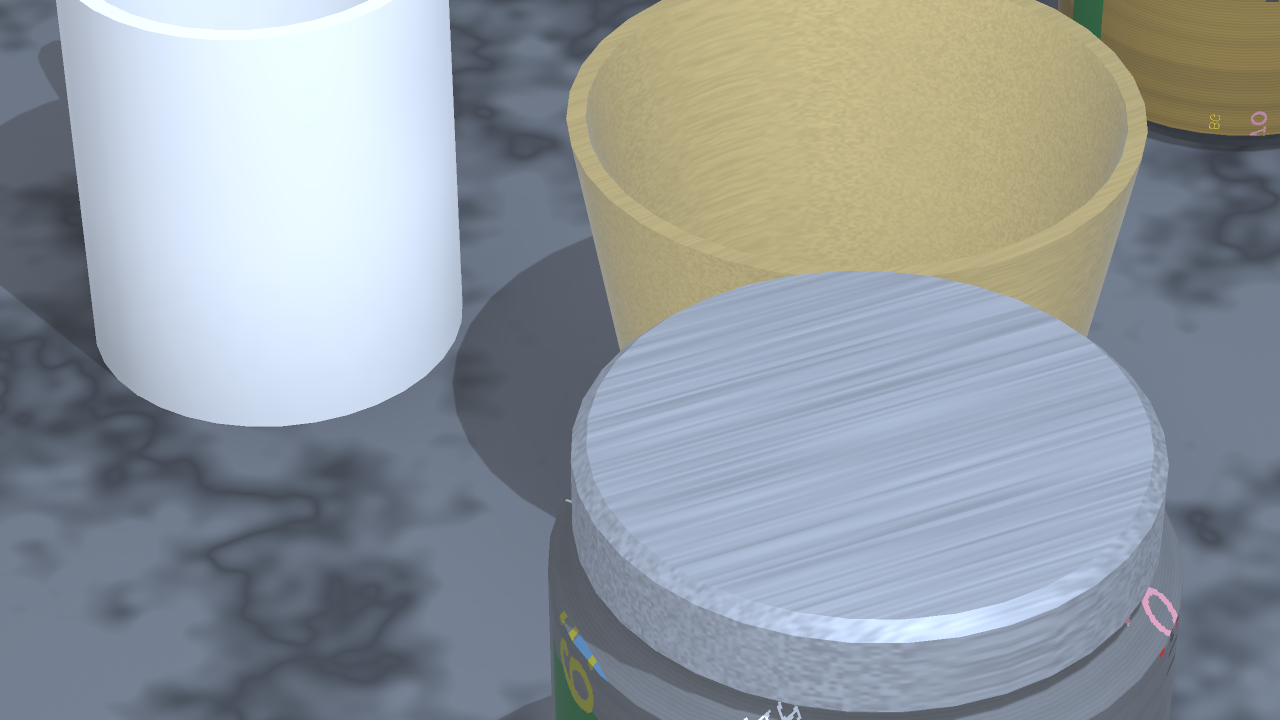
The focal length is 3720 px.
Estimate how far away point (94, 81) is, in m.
0.613
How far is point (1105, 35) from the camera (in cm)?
70.6
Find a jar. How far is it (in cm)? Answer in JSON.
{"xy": [864, 516], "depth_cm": 45.9}
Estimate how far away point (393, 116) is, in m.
0.617
